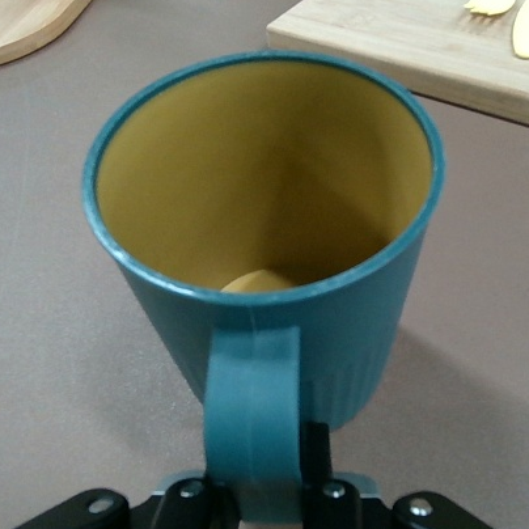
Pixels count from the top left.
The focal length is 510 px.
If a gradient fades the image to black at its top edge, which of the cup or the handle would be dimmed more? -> the cup
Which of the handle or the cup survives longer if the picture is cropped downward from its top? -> the handle
